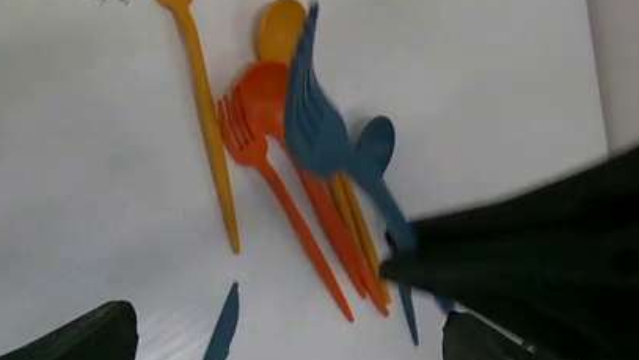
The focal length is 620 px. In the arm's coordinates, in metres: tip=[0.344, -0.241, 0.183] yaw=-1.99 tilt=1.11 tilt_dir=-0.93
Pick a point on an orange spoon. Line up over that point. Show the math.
Orange spoon: pixel (259, 88)
Spot straight below the gripper: (31, 291)
Offset right in the image ≈ 0.114 m
Offset up in the image ≈ 0.109 m
Image right, in the arm's axes = (cos(yaw), sin(yaw)) = (cos(-1.99), sin(-1.99)) = (-0.407, -0.913)
Image up, in the arm's axes = (-sin(yaw), cos(yaw)) = (0.913, -0.407)
Move = offset right × image right + offset up × image up = 0.114 × (-0.407, -0.913) + 0.109 × (0.913, -0.407) = (0.053, -0.148) m
Goal = tip + move = (0.344, -0.241) + (0.053, -0.148) = (0.397, -0.389) m
Length of the move = √(0.053² + (-0.148)²) = 0.157 m
Lined up before the move (within 0.02 m)? 0.157 ≥ 0.02, so no
